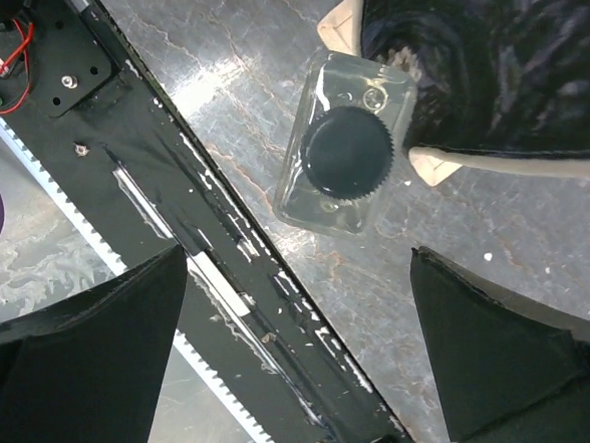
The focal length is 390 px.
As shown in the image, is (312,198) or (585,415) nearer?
(585,415)

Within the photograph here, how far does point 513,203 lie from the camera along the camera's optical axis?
0.325 m

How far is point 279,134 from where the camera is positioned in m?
0.320

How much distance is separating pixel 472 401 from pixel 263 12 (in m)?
0.294

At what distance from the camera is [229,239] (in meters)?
0.343

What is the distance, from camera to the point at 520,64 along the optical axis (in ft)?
0.524

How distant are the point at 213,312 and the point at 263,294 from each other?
0.049 meters

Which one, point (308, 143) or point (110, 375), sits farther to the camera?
point (308, 143)

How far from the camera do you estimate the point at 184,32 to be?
0.304 metres

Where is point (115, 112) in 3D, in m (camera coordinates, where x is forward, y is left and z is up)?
(0.320, 0.146, 0.089)

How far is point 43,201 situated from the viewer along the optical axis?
34.0cm

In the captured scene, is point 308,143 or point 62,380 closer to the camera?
point 62,380

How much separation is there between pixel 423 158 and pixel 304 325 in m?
0.182

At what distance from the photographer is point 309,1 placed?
0.963ft

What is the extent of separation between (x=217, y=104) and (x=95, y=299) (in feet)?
0.817

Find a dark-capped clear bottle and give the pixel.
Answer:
(347, 155)

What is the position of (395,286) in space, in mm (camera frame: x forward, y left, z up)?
(349, -90, -58)

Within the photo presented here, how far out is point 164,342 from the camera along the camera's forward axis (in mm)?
127
